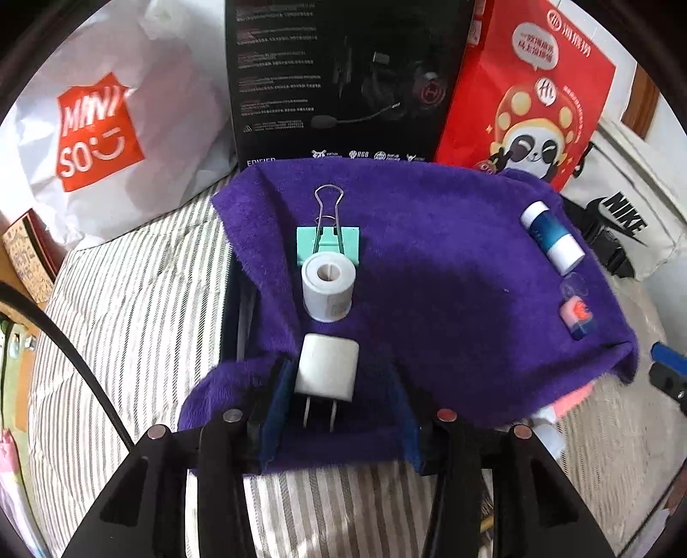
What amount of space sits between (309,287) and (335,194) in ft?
0.354

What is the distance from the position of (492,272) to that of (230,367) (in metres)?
0.196

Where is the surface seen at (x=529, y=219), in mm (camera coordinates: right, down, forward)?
(195, -81, 210)

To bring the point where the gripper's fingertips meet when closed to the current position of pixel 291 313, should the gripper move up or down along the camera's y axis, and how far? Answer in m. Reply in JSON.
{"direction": "up", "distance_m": 0.027}

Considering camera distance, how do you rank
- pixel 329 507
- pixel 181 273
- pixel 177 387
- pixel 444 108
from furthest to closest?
pixel 444 108
pixel 181 273
pixel 177 387
pixel 329 507

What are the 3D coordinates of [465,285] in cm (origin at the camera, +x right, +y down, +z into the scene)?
(9.3, -0.9, 17.8)

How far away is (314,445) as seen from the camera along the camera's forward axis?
11.3cm

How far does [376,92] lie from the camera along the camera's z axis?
18.1 cm

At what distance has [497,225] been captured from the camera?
0.220m

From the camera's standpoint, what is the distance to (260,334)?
12.5cm

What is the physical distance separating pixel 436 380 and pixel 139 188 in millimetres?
258

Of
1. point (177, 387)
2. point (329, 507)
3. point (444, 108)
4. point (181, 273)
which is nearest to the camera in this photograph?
point (329, 507)

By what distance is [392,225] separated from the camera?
0.202 metres

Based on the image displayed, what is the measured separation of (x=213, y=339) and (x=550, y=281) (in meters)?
0.284

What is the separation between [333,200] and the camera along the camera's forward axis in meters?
0.205

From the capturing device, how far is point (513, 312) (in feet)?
0.555

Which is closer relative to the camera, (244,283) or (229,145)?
(244,283)

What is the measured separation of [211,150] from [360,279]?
0.614 ft

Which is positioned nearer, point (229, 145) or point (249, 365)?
point (249, 365)

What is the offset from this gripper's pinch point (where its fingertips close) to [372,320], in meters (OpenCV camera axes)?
(0.020, -0.021, 0.027)

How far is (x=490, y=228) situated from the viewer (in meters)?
0.215

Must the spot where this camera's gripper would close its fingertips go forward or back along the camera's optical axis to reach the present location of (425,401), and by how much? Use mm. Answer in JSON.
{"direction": "back", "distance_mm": 45}

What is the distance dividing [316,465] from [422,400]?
6.7 centimetres

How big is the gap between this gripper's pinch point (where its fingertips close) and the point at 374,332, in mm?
35

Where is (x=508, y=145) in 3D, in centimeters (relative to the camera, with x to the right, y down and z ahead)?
(18.3, -16.6, 20.7)

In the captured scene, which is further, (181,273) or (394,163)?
(394,163)

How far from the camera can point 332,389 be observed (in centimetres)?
11.0
